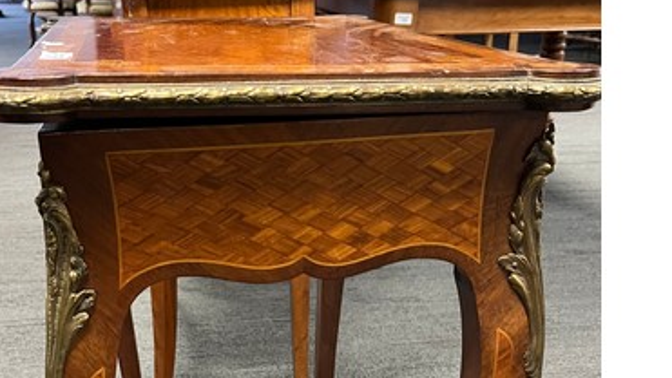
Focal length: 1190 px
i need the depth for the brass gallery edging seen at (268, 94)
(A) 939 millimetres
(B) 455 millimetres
(A) 939 millimetres
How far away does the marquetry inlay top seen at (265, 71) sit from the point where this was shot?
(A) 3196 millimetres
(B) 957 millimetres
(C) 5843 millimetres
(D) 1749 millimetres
(B) 957 millimetres
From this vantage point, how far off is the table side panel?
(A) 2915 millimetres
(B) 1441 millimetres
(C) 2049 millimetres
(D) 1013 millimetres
(D) 1013 millimetres
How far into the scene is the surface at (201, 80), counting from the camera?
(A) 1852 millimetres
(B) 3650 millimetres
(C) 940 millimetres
(C) 940 millimetres
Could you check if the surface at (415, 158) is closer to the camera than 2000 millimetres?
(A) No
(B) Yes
(B) Yes
